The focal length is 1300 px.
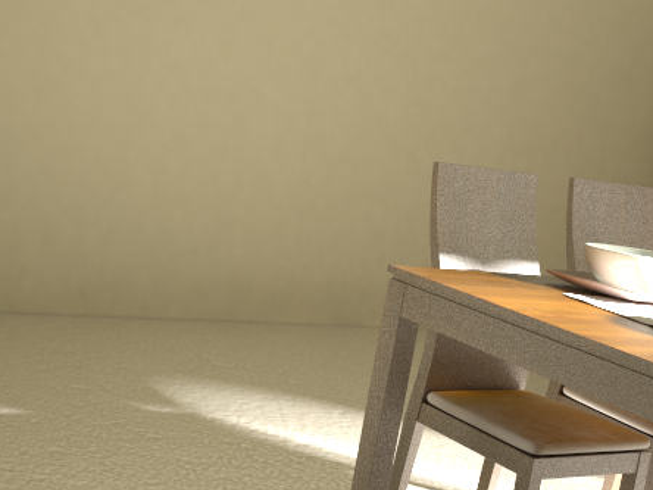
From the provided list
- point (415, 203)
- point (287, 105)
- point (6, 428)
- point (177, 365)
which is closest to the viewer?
point (6, 428)

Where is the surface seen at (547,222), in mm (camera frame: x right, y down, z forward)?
(1145, -117, 6857)

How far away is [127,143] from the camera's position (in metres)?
5.39

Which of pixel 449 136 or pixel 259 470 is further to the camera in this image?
pixel 449 136

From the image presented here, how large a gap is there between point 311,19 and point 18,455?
281 cm

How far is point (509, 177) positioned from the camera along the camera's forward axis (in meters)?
3.36

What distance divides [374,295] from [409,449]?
3.09 m

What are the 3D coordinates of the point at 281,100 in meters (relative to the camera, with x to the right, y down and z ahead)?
(-0.20, -0.64, 5.78)

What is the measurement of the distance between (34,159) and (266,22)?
47.4 inches

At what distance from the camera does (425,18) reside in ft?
20.1

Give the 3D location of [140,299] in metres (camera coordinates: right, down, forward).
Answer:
(-0.80, 0.23, 5.59)

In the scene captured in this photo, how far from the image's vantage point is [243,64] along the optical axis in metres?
5.63

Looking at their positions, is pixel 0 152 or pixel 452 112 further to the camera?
pixel 452 112

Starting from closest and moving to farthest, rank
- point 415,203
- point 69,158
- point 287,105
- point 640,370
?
point 640,370, point 69,158, point 287,105, point 415,203

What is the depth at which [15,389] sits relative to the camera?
4221mm

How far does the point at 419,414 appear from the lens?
321 cm

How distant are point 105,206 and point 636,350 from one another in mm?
3364

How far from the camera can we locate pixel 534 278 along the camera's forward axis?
3.12 metres

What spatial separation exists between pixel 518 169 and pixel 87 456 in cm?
353

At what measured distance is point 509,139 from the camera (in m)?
6.59

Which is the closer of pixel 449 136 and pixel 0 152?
pixel 0 152

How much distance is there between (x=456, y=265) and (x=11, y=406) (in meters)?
1.60

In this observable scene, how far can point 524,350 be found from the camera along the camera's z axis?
8.47 ft
